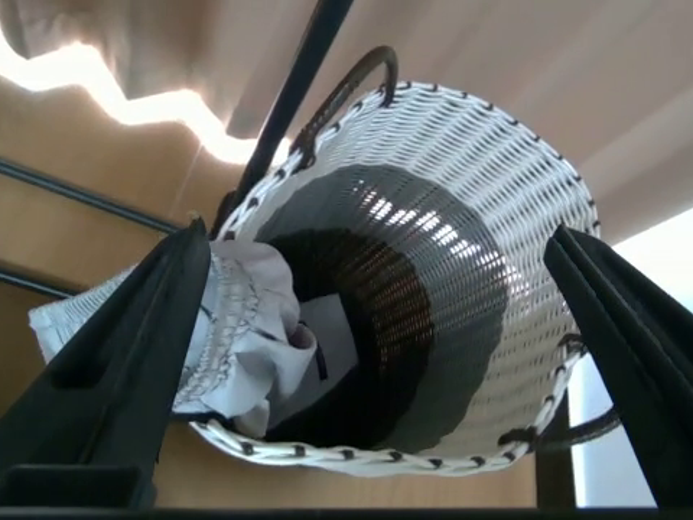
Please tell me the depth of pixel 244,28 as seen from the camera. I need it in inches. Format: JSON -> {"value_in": 24.8}
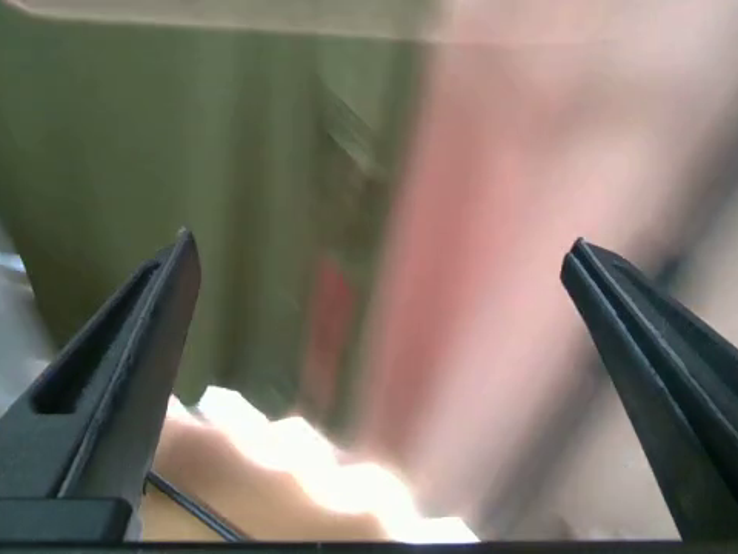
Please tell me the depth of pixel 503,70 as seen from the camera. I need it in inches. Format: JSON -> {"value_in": 19.7}
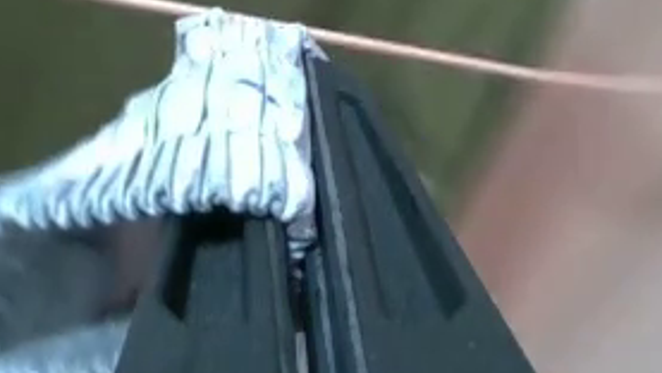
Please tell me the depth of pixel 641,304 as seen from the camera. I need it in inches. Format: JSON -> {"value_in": 23.7}
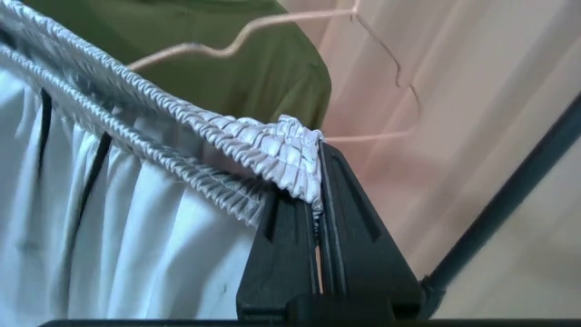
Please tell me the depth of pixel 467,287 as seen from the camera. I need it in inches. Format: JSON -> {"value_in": 21.1}
